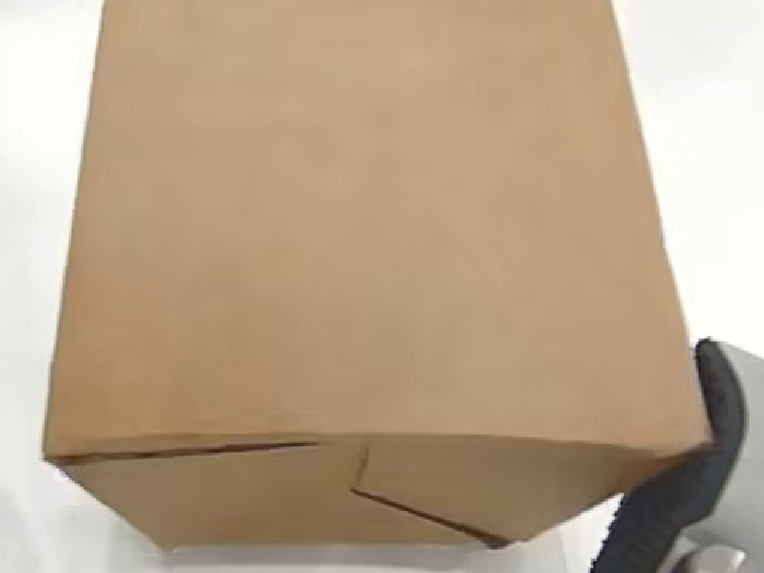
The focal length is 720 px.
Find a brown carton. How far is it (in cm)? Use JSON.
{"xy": [368, 278], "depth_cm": 9.2}
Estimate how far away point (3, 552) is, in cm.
15.4
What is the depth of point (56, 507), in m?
0.159
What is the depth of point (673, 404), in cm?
8.6
